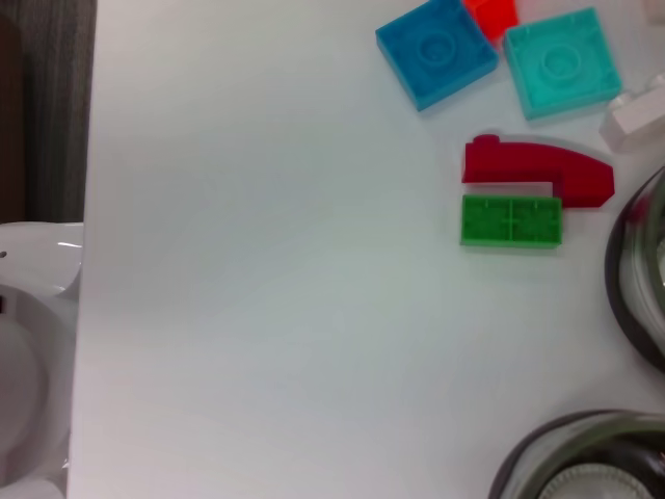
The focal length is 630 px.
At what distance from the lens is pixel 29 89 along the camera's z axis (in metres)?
1.133

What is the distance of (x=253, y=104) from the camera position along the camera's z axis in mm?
242

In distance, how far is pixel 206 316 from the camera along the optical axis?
8.96 inches

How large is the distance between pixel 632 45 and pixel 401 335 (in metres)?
0.136

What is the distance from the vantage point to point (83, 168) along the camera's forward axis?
1089 millimetres

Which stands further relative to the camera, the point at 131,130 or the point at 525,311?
the point at 131,130

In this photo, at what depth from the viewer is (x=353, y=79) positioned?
0.789 ft

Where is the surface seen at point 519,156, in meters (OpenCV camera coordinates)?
(0.062, -0.033, 0.217)

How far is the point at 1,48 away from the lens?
1.074 m

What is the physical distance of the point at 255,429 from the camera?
0.715 feet

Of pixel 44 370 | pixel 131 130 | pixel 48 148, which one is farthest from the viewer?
pixel 48 148

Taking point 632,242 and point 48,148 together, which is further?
point 48,148

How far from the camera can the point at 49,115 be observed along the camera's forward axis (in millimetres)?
1119

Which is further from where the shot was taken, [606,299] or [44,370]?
[44,370]

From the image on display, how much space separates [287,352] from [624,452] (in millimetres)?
110

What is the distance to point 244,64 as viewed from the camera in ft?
0.807

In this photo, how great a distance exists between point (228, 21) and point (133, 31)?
39 millimetres

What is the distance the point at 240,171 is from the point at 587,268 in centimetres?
12.9

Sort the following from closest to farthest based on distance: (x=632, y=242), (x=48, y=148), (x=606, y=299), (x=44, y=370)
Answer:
(x=632, y=242)
(x=606, y=299)
(x=44, y=370)
(x=48, y=148)

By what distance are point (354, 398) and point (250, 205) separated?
0.080 metres

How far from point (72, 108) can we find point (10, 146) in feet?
0.401

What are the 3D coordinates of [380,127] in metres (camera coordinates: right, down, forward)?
(0.016, -0.047, 0.235)

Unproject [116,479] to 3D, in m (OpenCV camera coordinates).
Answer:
(-0.077, 0.079, 0.219)
